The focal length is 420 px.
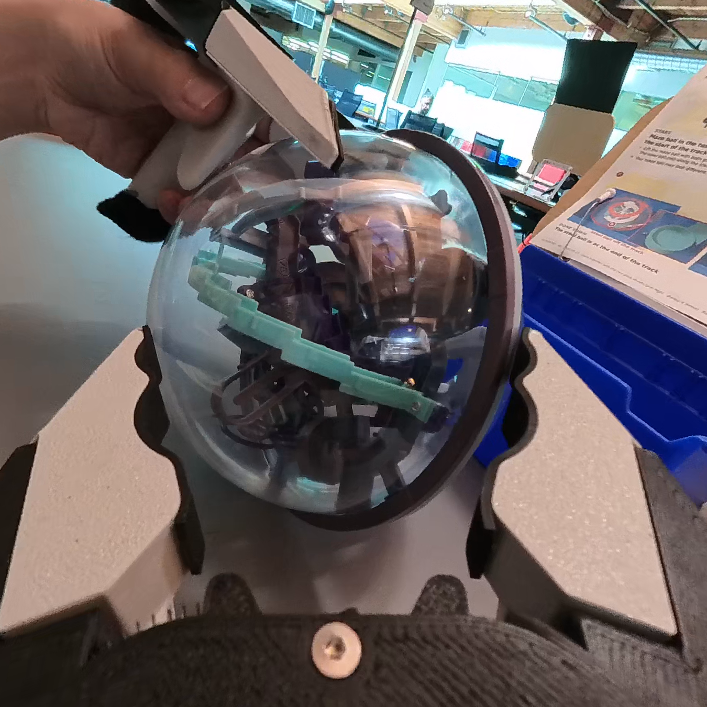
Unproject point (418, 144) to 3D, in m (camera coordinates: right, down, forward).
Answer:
(0.022, -0.073, 0.148)

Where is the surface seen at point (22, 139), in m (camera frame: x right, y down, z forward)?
(-0.439, -0.282, 0.536)

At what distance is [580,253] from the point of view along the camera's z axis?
17.46 inches

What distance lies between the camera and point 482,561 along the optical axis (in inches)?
3.05

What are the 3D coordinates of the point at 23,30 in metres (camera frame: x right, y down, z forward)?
(-0.142, -0.138, 0.174)

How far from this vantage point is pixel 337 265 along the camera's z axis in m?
0.13

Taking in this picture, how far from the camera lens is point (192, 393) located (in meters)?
0.14

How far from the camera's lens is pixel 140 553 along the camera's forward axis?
0.06 m

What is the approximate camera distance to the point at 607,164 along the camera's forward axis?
484mm

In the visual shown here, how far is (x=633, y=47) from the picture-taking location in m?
1.58

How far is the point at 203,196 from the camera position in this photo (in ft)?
0.47

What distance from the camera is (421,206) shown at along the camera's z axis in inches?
5.23
